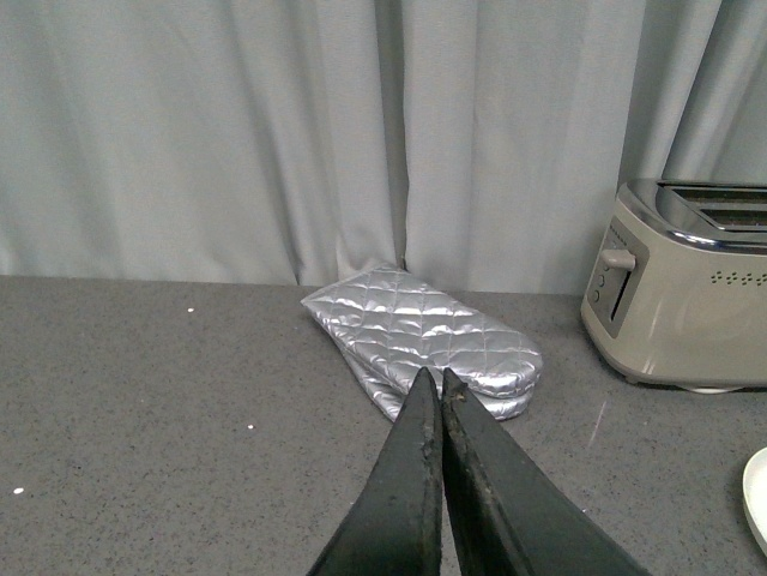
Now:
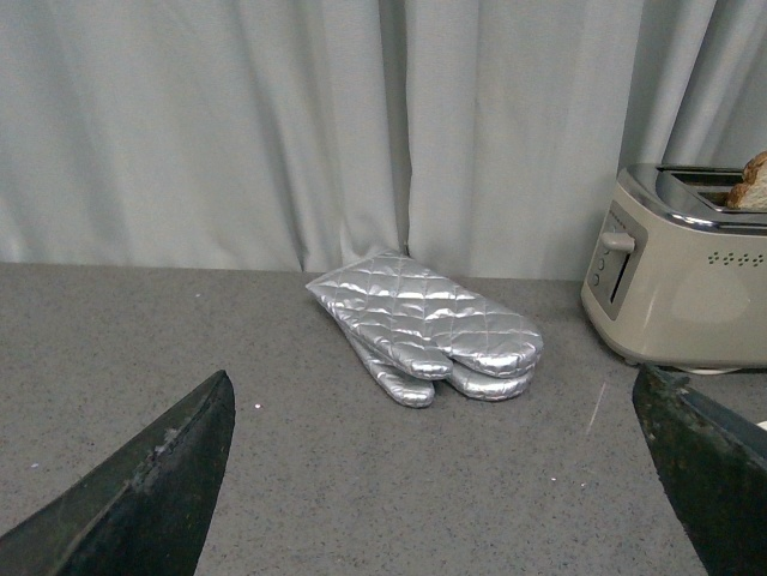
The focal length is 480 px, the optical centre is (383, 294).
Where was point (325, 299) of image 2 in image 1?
[320, 315]
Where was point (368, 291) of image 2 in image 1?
[364, 306]
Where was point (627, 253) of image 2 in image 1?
[628, 271]
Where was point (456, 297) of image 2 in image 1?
[453, 313]
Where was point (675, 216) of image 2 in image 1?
[676, 234]
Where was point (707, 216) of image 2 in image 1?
[709, 234]
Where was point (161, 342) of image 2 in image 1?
[152, 359]
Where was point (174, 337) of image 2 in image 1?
[166, 354]
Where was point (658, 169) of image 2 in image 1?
[659, 185]
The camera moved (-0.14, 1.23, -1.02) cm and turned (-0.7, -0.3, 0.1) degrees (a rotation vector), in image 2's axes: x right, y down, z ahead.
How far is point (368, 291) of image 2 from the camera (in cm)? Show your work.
Same point in image 1: (364, 306)
Lens distortion: small
Corrected for the turn = (364, 306) rotated by (0.7, 0.3, -0.1) degrees = (367, 300)
Parallax in y = 300 − 291 = 9 px, too small to triangulate
Depth by eye ≈ 59.3 cm
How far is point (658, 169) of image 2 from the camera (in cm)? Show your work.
Same point in image 1: (659, 185)
Lens distortion: small
Corrected for the turn = (659, 185) rotated by (0.7, 0.3, -0.1) degrees = (663, 178)
Parallax in y = 178 − 169 = 9 px, too small to triangulate
Depth by eye ≈ 57.1 cm
